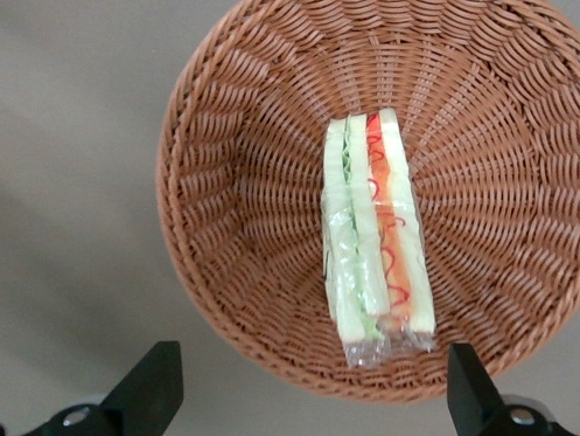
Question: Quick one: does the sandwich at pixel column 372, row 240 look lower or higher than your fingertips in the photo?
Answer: Higher.

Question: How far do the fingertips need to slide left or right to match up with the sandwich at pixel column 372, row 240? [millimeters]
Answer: Right by 24 mm.

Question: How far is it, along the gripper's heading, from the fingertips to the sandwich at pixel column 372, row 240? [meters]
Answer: About 0.082 m.

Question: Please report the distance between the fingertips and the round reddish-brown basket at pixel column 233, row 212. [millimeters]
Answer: About 190 mm.

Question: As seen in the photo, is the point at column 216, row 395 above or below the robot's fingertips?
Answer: Below.

